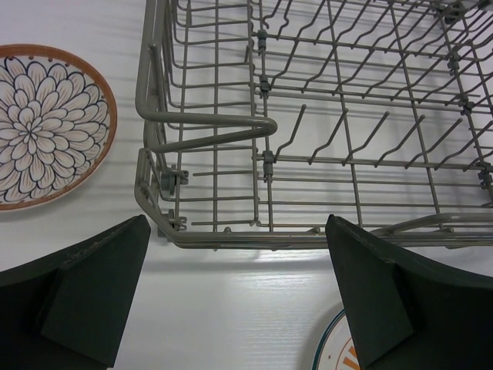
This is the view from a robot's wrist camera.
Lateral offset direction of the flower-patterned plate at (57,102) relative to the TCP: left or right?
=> left
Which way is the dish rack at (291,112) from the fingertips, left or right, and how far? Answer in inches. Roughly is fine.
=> 3 to the right
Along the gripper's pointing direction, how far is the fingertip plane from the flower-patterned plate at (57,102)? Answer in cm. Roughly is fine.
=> 24
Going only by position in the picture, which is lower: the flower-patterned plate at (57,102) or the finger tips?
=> the finger tips
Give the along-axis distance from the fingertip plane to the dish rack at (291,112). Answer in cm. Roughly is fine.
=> 27
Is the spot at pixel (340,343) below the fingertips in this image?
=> yes
